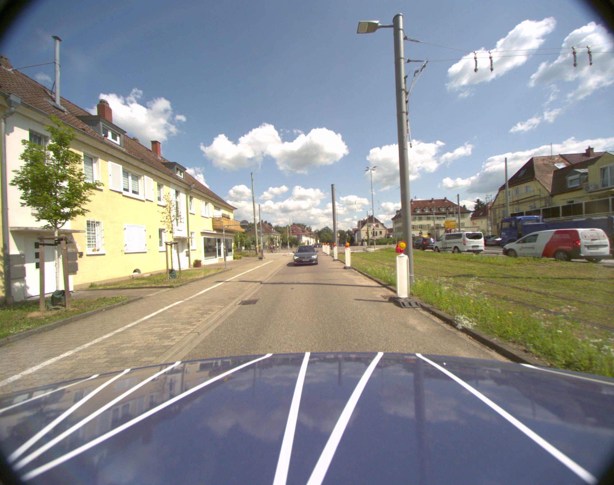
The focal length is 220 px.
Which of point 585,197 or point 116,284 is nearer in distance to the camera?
point 116,284

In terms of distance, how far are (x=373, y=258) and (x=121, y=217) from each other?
19.0m

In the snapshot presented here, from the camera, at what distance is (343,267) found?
563 inches

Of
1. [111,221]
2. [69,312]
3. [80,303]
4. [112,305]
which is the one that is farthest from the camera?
[111,221]

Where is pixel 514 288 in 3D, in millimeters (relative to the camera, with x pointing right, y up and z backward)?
(6989, -1461, -7306)

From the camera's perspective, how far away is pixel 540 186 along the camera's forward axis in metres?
28.7

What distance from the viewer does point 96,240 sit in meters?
9.51

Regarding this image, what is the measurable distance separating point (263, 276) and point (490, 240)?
33108mm

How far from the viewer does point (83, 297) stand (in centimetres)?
793

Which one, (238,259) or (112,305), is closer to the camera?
(112,305)

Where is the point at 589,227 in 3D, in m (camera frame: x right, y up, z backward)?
(17.51, 1.05, -13.44)

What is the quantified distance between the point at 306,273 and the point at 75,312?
9.00 meters

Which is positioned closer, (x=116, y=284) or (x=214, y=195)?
(x=116, y=284)

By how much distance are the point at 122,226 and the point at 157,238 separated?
2421 mm

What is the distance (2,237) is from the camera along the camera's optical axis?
6405 millimetres

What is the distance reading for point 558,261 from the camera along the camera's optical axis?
10671 mm

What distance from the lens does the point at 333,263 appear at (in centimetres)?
1677

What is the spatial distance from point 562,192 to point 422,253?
67.0 feet

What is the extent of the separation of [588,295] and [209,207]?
2259 centimetres

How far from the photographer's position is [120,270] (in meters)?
10.5

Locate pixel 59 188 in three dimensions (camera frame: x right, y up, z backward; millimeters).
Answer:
(-6216, 1412, -5381)

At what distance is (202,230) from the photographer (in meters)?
18.7

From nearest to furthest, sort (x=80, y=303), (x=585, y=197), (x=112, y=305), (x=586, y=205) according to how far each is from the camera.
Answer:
1. (x=112, y=305)
2. (x=80, y=303)
3. (x=586, y=205)
4. (x=585, y=197)
